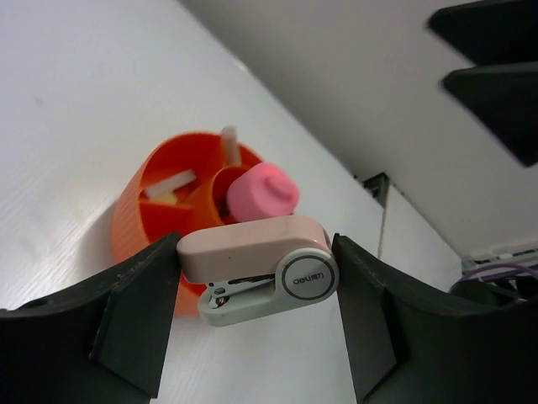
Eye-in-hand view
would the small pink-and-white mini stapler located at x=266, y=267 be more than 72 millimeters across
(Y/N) N
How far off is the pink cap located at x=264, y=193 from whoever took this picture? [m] 0.218
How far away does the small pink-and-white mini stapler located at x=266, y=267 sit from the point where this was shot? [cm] 13.0
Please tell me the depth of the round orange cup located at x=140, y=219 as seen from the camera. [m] 0.214
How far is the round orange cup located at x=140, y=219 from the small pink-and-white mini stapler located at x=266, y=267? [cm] 12.0
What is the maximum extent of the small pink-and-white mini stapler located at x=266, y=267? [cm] 5.6
